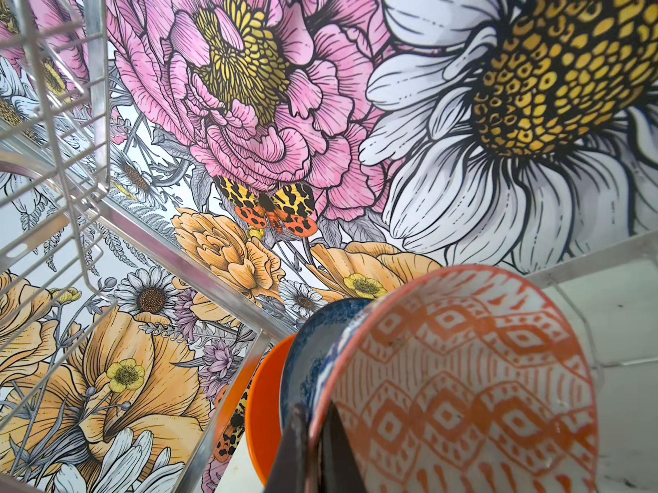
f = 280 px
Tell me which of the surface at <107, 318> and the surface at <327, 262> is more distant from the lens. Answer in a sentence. I'd go with the surface at <107, 318>.
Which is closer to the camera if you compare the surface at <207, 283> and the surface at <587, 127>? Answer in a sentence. The closer one is the surface at <587, 127>.
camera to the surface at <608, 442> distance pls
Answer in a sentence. That's 0.149 meters.
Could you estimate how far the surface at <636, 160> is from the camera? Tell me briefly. About 0.177 meters.
